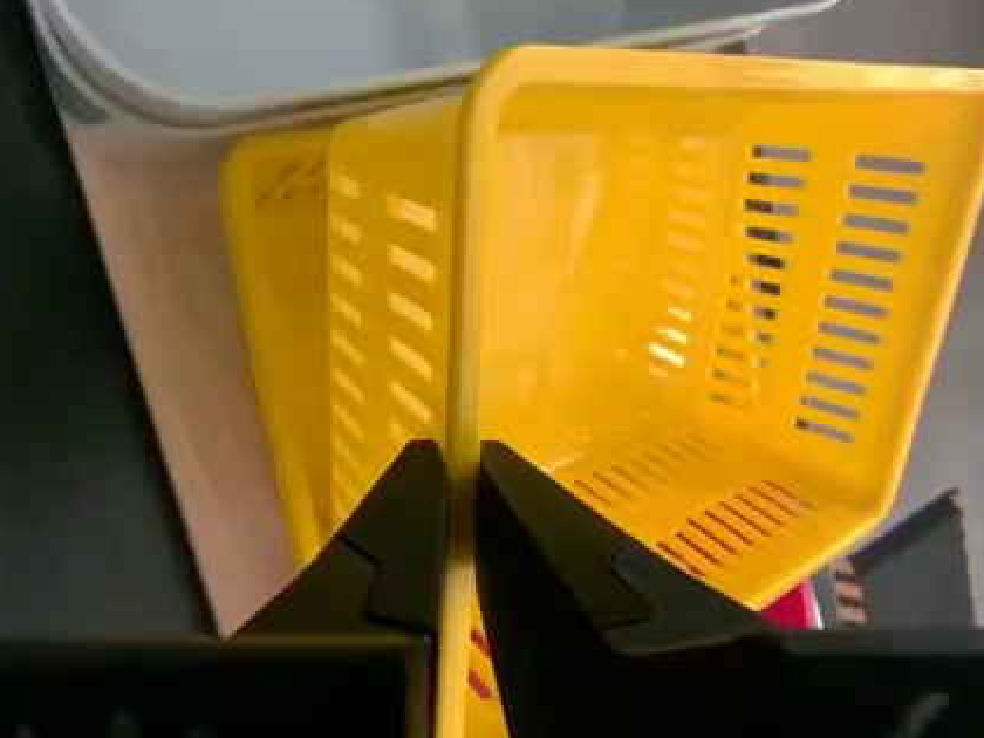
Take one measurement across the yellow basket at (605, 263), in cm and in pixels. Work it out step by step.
True size ~ 17.9 cm
Edge pixels: (277, 465), (945, 317)
Size in the image = sqrt((945 - 277)**2 + (465 - 317)**2) = 684 px
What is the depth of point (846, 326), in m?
0.208
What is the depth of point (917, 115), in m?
0.182
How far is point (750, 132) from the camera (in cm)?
21.2
